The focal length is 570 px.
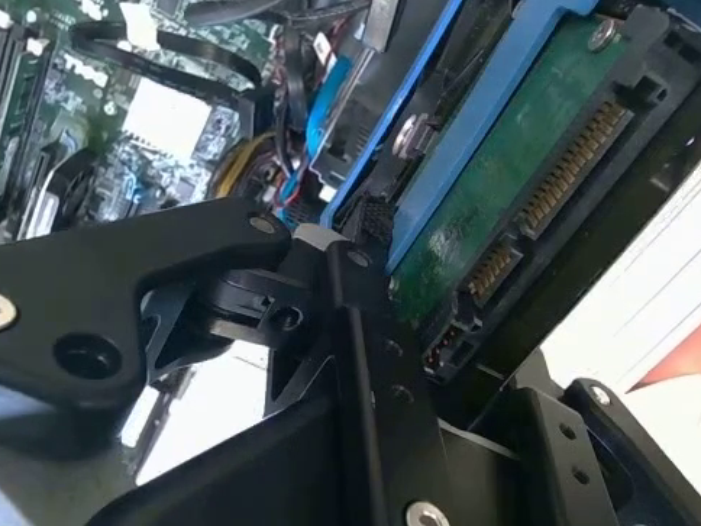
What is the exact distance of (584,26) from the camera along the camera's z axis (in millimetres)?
101

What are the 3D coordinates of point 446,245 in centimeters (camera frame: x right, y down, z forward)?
(2.0, -0.4, 11.7)

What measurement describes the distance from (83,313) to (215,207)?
0.039m

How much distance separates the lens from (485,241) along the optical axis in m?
0.104

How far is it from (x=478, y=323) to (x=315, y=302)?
0.100 ft

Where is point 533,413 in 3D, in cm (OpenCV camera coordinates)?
(3.1, 2.5, 9.4)

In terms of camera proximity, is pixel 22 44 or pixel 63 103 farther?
pixel 63 103

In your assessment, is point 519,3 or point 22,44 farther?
point 22,44

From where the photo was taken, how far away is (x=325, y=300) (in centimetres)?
10.4

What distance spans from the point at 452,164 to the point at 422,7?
0.394ft

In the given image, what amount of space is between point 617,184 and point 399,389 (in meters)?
0.048

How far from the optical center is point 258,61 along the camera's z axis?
35.8 centimetres

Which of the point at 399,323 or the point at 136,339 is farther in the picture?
the point at 399,323

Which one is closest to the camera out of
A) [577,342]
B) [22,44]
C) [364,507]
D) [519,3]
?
[364,507]

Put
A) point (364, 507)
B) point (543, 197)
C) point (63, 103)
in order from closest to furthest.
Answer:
point (364, 507), point (543, 197), point (63, 103)

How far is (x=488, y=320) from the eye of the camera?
0.103 m

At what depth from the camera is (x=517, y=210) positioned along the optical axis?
0.331 feet

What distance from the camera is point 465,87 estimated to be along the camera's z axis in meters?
0.139

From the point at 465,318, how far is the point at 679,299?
0.434 m

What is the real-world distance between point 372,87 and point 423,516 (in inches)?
8.00

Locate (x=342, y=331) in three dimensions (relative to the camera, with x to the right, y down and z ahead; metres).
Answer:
(-0.001, 0.011, 0.092)

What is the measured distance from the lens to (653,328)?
1.549 feet

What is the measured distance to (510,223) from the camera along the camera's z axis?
10.2 cm
